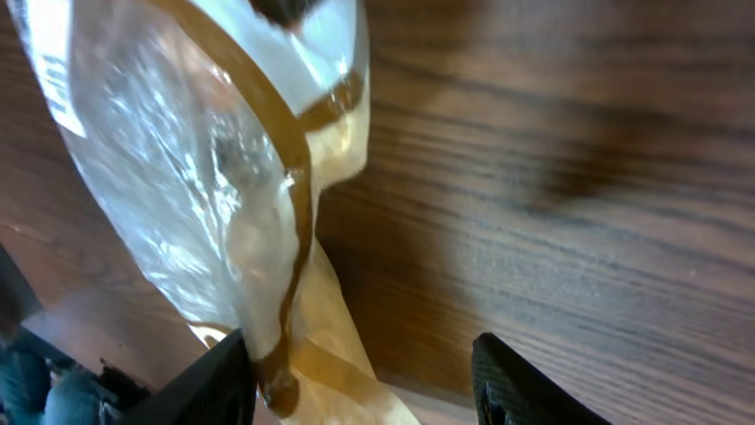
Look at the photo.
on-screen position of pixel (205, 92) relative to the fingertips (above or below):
above
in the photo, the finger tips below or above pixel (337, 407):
above
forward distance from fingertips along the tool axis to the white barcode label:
1.4 centimeters
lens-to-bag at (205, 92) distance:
6.6 centimeters
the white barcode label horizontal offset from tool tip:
left: 6.6 centimeters
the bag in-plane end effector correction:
left: 2.9 centimeters, then up: 6.2 centimeters
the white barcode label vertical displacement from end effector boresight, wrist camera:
up: 7.4 centimeters
